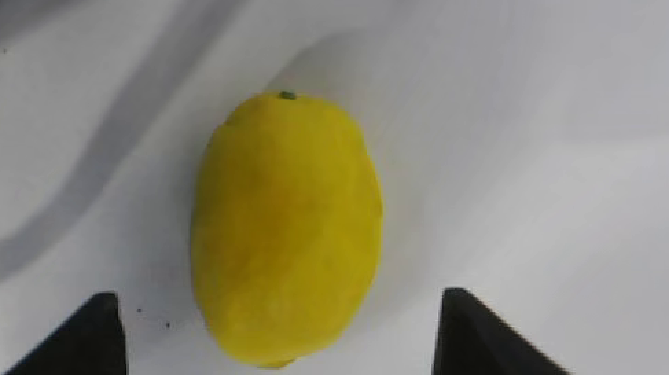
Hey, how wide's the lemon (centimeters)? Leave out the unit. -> 5
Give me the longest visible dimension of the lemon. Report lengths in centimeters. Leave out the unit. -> 7
